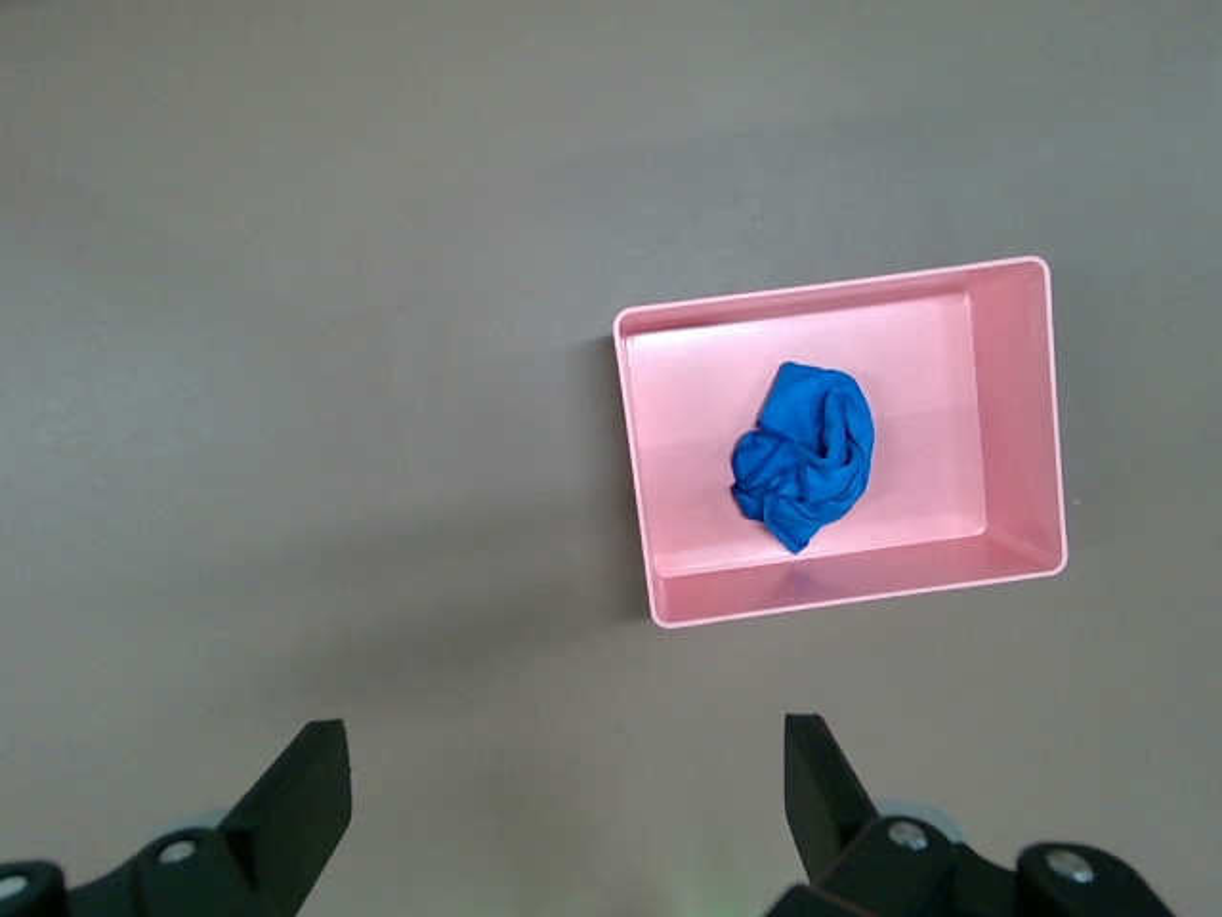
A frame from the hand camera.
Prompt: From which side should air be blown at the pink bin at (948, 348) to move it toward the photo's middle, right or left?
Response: right

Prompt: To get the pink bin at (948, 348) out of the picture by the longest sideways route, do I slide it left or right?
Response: left

